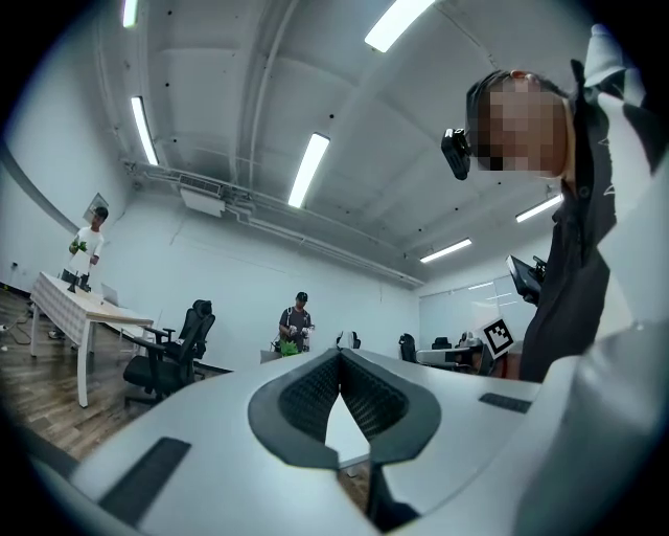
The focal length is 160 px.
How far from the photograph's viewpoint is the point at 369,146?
213.9cm

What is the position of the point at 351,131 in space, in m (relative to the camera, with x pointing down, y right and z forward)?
(-2.094, 0.221, 1.941)

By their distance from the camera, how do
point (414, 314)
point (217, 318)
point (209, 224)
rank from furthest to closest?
point (414, 314) > point (209, 224) > point (217, 318)

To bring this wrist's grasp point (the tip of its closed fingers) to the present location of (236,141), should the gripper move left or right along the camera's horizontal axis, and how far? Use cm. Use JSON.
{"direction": "left", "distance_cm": 149.0}

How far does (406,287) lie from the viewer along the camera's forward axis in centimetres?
472.9

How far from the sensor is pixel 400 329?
13.574ft

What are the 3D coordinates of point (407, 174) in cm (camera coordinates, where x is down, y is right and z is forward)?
(-174.7, 128.1, 250.5)

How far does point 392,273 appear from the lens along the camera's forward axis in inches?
157.69

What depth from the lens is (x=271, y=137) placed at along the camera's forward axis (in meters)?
1.992

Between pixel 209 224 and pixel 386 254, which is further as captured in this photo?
pixel 386 254

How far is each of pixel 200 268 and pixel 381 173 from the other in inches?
151.12

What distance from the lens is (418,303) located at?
451.3 cm

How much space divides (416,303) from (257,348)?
14.691 feet

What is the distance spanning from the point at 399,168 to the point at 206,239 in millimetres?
3955

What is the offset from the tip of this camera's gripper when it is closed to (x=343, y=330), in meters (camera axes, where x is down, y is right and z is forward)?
(1.303, 0.132, 3.290)

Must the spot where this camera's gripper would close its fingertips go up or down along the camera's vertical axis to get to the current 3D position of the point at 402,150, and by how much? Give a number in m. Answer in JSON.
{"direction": "up", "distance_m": 2.002}

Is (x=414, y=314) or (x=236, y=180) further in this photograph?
(x=414, y=314)

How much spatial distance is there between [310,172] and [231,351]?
10.329 ft

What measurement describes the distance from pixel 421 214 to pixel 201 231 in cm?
482.8

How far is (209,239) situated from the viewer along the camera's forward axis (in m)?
2.687

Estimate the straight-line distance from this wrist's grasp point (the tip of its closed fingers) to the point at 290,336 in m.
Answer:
2.174

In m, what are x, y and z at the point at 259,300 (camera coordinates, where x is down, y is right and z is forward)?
(0.607, -1.494, 2.849)

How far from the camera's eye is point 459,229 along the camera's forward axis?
3347 millimetres

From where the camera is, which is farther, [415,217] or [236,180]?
[415,217]

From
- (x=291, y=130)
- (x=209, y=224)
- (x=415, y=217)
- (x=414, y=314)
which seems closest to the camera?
(x=291, y=130)

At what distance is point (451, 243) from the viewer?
3.843 m

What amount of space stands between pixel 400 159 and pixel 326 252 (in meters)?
2.298
